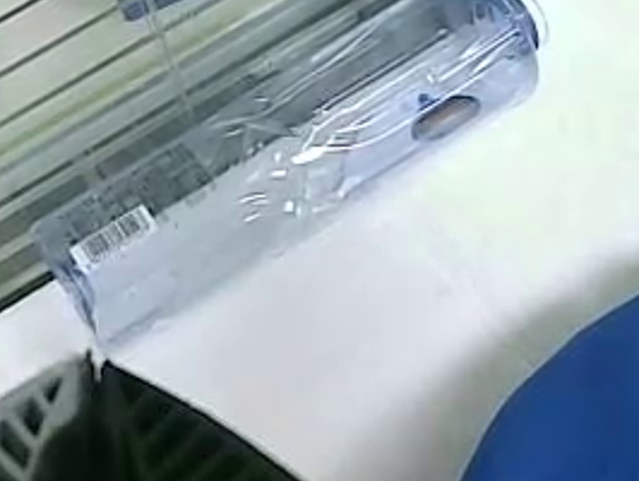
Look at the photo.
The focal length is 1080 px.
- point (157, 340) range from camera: 16.7in.
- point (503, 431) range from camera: 13.4in.
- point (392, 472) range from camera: 15.2in.
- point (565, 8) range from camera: 19.4in.
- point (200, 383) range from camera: 16.2in.
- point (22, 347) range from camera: 16.8in.
